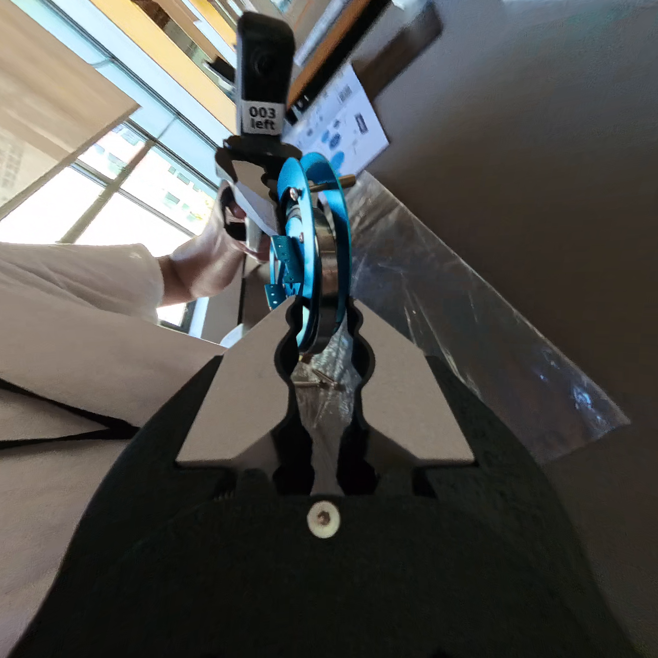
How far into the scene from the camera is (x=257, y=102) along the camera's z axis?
249 millimetres

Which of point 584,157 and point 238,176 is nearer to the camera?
point 584,157

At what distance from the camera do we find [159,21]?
400.8 cm

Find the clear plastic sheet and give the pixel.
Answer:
(463, 320)

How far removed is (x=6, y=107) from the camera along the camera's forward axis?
5.884ft

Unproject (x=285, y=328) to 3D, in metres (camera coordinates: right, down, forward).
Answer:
(-0.017, 0.000, 0.108)

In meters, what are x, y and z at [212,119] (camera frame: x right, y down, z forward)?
(-1.641, -2.964, 3.905)

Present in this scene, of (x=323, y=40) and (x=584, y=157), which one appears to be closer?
(x=584, y=157)

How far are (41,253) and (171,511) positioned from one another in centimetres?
45.0

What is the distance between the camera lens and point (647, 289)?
114 mm

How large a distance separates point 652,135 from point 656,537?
0.580ft

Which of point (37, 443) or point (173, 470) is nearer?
point (173, 470)

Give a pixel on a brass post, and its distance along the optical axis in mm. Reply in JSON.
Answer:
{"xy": [334, 182], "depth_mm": 142}

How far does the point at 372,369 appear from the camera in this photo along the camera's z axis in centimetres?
8.8

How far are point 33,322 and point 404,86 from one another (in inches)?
19.78

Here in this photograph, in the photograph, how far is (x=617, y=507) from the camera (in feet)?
0.316

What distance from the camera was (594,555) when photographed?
0.096 metres

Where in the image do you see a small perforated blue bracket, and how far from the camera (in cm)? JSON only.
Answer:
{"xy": [291, 264], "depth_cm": 16.0}

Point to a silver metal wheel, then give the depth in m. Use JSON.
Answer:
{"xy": [326, 249], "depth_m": 0.132}

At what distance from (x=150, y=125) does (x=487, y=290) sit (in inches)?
179.55

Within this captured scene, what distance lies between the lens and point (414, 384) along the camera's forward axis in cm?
8.3
